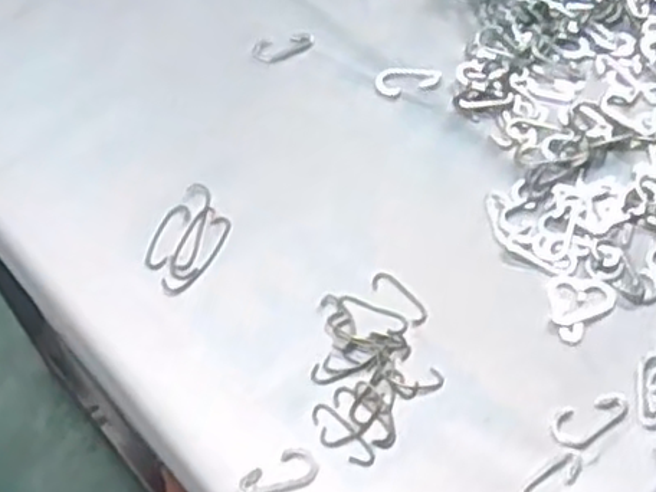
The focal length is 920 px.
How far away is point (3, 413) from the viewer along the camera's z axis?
1.33m

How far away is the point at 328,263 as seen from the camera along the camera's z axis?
1.551ft

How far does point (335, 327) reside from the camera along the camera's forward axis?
0.45m

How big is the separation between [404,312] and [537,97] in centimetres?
16.1

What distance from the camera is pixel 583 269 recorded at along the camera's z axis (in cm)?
46.6

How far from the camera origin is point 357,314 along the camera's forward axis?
45.5cm

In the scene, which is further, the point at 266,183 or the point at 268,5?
the point at 268,5

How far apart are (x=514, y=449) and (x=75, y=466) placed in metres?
0.98

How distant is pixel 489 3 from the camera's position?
57.1 cm

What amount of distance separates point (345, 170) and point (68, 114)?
170 mm

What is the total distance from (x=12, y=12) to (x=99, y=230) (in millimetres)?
198

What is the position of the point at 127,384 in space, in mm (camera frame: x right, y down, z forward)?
(-95, 66, 432)

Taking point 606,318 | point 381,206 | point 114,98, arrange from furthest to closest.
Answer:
point 114,98
point 381,206
point 606,318

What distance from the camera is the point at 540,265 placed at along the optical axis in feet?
1.53

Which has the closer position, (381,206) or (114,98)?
(381,206)

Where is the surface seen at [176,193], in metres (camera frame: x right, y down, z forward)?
(-0.083, -0.029, 0.498)

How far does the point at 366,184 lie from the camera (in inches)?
19.81

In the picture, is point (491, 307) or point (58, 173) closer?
point (491, 307)

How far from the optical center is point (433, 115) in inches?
20.71

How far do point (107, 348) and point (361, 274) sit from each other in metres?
0.13

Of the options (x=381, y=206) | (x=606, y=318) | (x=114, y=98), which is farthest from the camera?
(x=114, y=98)

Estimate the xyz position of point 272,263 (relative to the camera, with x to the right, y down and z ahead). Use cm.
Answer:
(-2.9, 0.9, 47.4)

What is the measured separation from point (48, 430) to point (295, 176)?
0.93 m
